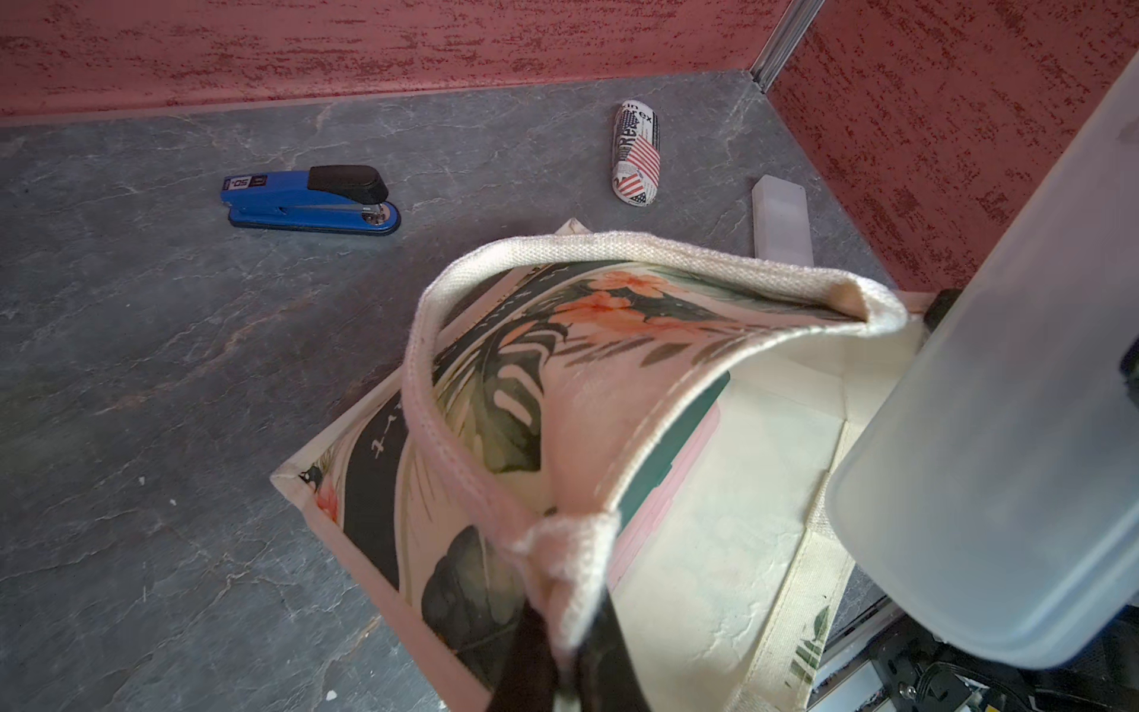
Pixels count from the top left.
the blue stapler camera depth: 38.7 centimetres
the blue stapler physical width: 5.9 centimetres
